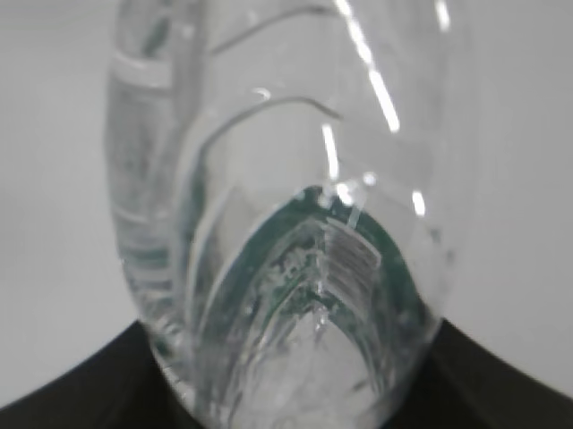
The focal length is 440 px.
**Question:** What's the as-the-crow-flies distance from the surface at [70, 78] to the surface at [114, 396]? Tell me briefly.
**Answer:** ~40.0 cm

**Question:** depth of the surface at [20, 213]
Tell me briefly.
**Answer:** It's roughly 38.8 cm from the lens.

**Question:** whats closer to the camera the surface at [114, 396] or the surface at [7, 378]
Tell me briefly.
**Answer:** The surface at [114, 396] is closest.

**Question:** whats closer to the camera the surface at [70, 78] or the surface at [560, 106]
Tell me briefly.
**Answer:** The surface at [560, 106] is nearer.

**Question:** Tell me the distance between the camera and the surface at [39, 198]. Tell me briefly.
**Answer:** Maybe 40.3 cm.

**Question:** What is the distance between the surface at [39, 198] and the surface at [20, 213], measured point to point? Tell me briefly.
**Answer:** I get 2.2 cm.

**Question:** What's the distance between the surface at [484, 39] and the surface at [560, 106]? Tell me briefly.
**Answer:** About 7.9 cm, straight-line.

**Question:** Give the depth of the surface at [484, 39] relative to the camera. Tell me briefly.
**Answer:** Its depth is about 35.6 cm.

